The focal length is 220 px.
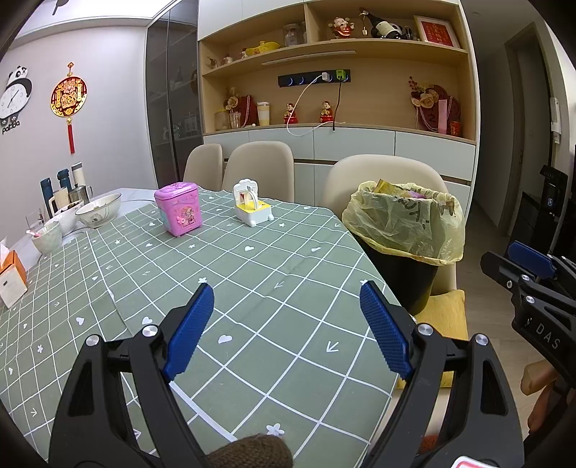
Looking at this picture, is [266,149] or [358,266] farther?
[266,149]

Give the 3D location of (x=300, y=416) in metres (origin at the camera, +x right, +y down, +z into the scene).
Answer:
(0.011, 0.145, 0.126)

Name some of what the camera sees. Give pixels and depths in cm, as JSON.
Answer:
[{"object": "desk", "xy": [223, 274], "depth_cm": 29.6}, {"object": "pink box", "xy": [179, 209], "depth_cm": 38.2}, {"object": "yellow-white toy", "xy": [251, 209], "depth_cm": 43.4}]

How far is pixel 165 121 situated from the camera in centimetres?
152.5

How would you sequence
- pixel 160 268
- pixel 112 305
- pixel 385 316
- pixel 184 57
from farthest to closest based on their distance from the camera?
pixel 184 57 → pixel 160 268 → pixel 112 305 → pixel 385 316

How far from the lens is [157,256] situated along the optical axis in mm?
340

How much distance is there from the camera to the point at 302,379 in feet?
0.517

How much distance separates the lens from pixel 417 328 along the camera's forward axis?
0.068 meters

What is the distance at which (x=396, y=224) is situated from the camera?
335mm

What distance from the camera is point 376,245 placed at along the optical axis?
1.200ft

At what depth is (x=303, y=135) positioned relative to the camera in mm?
1078

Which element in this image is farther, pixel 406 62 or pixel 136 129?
pixel 136 129

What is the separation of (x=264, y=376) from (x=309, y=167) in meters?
1.090

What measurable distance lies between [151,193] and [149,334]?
867 millimetres

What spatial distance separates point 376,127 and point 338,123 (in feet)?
0.611

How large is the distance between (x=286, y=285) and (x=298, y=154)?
0.992m

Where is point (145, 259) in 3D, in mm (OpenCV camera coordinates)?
(-248, 52, 332)

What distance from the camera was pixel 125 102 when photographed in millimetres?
1381
